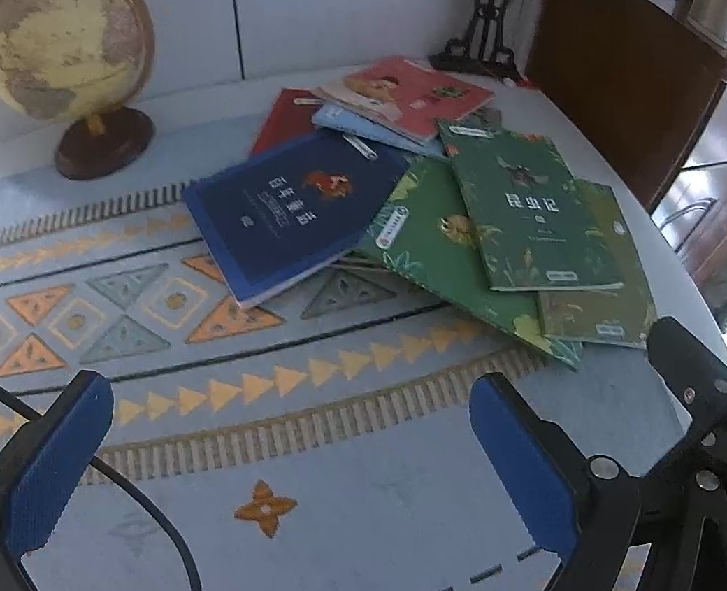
- Where along the depth axis is point (131,359), counting from the camera, in inches? Use a full sentence.
- From the viewpoint of this photo, point (131,359) is 12.6 inches away.
- Where in the image can you see a pink book? If it isn't there, say "unknown".
- (402,93)
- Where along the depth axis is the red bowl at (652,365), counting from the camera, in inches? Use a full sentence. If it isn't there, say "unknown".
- unknown
- What distance separates the patterned table runner at (223,455) from the camera, in inches? Use a full sentence. If it isn't there, say "unknown".
- Seen from the camera, the patterned table runner at (223,455) lies at a depth of 11.5 inches.
- What distance separates the green insect book at (530,210) from the camera, in inches? Use a full sentence. If it isn't there, say "unknown".
- The camera's distance to the green insect book at (530,210) comes out to 16.3 inches.
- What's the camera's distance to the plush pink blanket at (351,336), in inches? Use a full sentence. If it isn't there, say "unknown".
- unknown
- Is point (361,459) more in the foreground than point (240,90)? True or false?
- True.
